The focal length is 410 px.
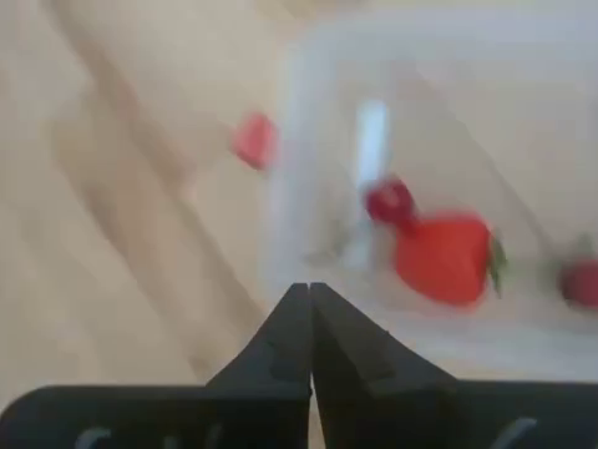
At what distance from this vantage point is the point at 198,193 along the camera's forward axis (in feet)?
0.697

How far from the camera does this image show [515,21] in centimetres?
18.9

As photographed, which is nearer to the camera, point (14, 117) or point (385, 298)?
point (385, 298)

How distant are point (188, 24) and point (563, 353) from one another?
24.4 cm

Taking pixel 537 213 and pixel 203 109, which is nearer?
pixel 537 213

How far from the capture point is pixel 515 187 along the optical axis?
0.627 feet

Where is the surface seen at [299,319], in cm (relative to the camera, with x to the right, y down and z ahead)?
(0.0, 1.9, 8.1)

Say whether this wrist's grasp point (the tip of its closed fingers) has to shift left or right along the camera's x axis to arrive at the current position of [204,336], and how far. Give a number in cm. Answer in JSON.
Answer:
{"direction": "left", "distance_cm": 5.4}

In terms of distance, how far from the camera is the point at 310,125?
203mm

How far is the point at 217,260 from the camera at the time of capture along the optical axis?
0.212 meters

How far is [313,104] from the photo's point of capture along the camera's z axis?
203 mm

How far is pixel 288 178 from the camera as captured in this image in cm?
20.6

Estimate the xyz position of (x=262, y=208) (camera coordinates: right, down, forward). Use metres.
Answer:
(-0.019, -0.008, 0.208)

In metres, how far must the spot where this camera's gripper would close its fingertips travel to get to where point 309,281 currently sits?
0.097

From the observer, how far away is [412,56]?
0.642ft

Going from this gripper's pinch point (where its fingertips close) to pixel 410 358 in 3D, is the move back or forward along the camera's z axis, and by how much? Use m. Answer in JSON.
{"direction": "back", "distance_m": 0.043}

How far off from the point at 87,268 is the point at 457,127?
209mm

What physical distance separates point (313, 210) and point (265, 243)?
0.030m

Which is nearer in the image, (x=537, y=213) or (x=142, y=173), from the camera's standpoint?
(x=537, y=213)

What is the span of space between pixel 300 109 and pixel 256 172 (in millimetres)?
39

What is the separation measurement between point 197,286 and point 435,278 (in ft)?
0.392

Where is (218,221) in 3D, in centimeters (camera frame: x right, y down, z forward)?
(-4.3, -0.2, 21.1)

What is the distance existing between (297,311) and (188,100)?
163 mm

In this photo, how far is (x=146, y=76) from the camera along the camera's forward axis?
21.5 cm

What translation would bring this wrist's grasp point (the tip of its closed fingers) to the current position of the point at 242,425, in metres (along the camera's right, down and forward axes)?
(-0.009, -0.002, -0.075)
